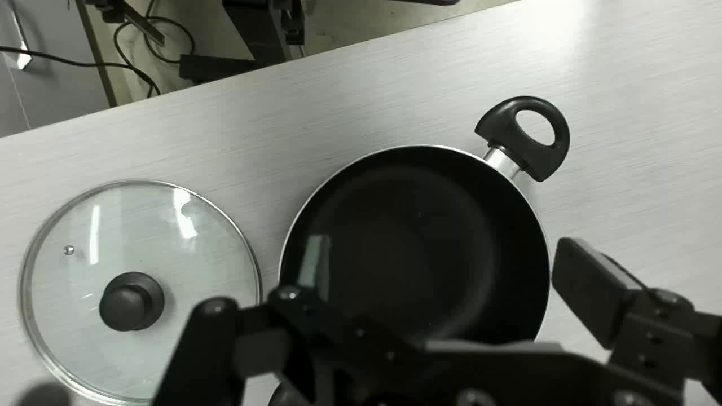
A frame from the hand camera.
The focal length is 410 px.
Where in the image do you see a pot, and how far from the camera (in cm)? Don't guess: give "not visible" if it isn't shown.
x=406, y=226, 45.4 cm
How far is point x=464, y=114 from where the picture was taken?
Approximately 46.3 cm.
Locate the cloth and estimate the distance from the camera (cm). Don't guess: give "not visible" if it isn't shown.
not visible
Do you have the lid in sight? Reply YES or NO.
YES
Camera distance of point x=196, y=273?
Somewhere near 45.5 cm.
